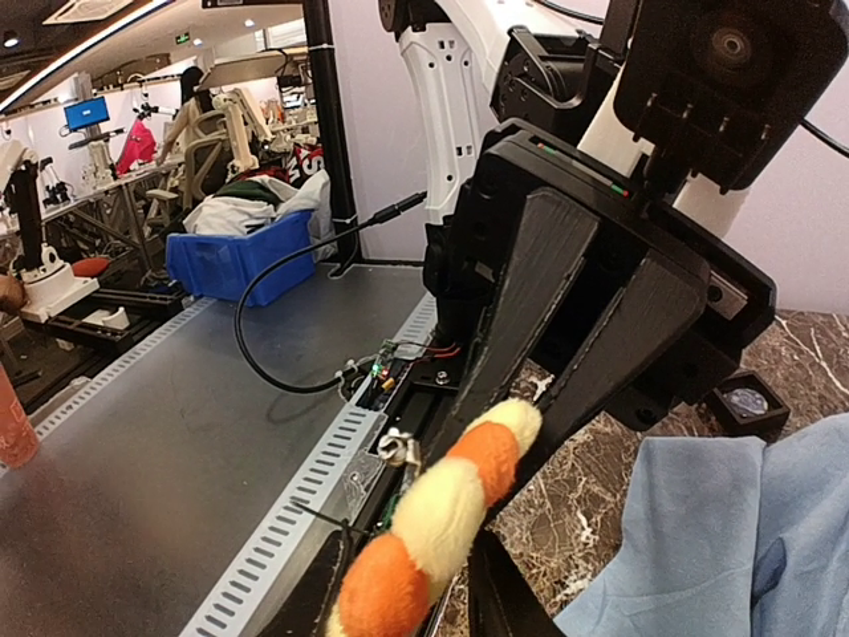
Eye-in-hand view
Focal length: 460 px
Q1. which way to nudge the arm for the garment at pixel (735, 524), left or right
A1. right

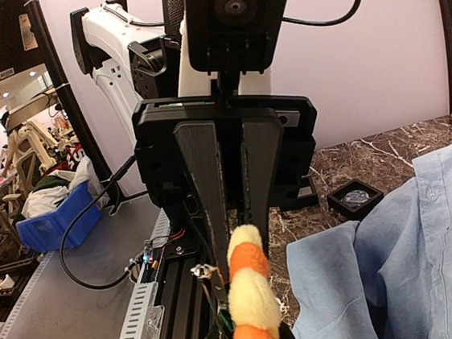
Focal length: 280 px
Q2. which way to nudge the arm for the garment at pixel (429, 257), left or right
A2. right

